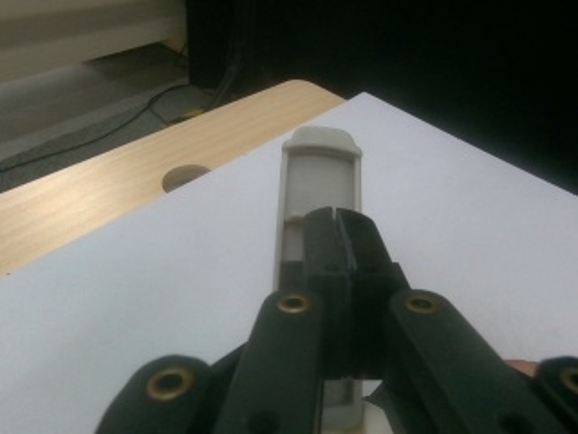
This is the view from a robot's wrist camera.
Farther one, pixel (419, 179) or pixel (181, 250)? pixel (419, 179)
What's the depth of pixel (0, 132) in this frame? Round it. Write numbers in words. one hundred thirty-four centimetres
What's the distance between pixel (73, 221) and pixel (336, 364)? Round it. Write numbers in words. twenty-nine centimetres
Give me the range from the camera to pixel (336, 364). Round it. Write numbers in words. eight centimetres
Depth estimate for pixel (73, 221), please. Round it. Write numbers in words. thirty-one centimetres
